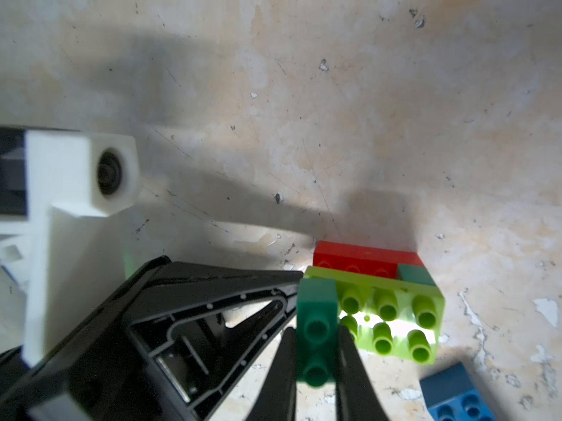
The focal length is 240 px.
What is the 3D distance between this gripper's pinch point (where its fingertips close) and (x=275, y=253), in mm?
76

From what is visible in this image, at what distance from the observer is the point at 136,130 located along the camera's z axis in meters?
0.18

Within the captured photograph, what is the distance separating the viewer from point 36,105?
20.0 centimetres

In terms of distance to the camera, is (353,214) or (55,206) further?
(353,214)

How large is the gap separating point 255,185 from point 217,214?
0.116ft

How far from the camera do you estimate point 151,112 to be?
17.3 centimetres

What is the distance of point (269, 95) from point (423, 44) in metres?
0.09

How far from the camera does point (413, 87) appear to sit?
123 mm

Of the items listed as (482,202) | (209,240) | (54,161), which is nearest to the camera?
(54,161)

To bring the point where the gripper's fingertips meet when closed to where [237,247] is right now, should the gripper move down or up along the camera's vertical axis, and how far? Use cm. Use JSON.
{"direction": "up", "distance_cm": 2.4}

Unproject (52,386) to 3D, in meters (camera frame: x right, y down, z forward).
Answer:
(-0.071, 0.051, 0.086)

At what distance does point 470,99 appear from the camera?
11.6 centimetres

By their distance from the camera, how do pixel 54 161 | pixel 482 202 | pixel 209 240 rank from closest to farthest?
pixel 54 161 → pixel 482 202 → pixel 209 240

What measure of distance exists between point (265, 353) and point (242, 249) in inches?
3.98

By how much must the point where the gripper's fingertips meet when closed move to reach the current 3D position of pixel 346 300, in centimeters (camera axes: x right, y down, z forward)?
(1.8, -1.0, 1.1)

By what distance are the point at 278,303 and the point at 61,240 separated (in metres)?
0.09

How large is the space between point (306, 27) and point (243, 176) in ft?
0.30

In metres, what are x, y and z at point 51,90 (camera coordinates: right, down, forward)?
(-0.165, -0.082, 0.193)

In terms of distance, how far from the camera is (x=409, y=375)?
15.6cm

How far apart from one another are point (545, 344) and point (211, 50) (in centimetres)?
26.9

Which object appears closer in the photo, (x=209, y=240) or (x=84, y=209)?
(x=84, y=209)

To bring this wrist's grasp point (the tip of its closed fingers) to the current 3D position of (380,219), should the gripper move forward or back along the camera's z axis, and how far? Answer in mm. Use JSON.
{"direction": "forward", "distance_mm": 47}

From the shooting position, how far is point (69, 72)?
18.6cm

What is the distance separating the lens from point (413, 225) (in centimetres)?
13.7

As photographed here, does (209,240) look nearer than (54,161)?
No

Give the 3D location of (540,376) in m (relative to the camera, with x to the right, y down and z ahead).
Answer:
(0.164, 0.099, 0.132)

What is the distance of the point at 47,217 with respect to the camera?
9.3 centimetres
